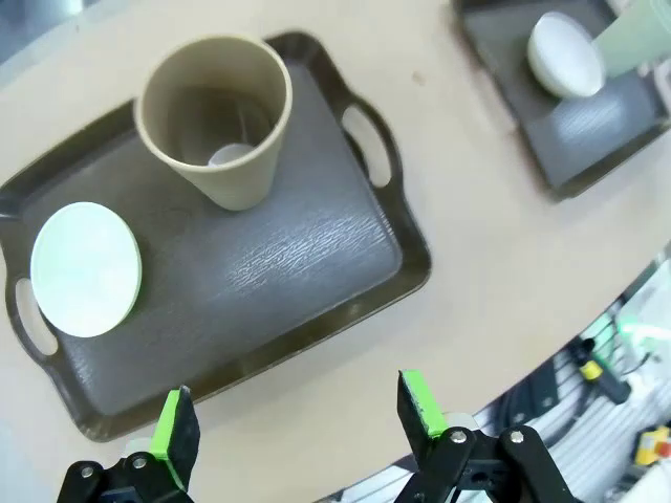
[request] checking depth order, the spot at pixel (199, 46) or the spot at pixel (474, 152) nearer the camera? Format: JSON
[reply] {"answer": "spot at pixel (199, 46)"}
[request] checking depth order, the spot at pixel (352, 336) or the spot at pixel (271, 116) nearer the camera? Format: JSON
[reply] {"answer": "spot at pixel (271, 116)"}
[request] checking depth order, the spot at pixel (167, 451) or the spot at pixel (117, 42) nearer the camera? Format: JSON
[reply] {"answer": "spot at pixel (167, 451)"}
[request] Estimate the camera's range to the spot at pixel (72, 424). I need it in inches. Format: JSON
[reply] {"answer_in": 12.4}
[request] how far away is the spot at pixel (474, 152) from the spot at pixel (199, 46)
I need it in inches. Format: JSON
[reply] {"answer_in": 12.1}
